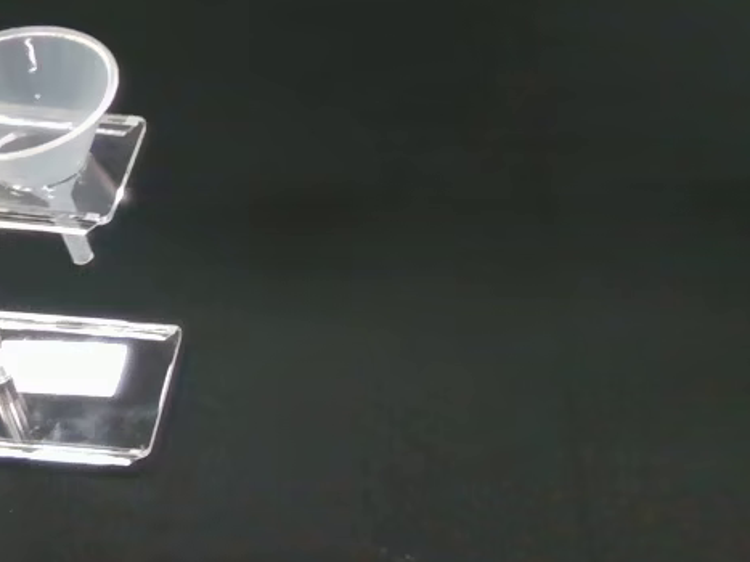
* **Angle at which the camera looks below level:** 47°
